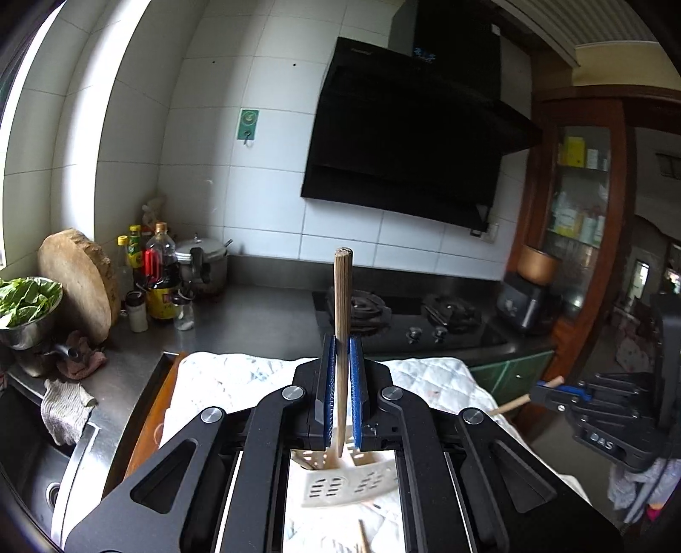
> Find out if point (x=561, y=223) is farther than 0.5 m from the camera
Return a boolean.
true
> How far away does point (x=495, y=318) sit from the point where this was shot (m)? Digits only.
1.131
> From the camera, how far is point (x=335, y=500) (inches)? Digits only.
10.4
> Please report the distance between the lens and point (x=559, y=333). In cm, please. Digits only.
93.6
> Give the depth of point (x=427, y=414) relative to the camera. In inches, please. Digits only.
2.6
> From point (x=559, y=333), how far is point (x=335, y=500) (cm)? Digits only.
126.1
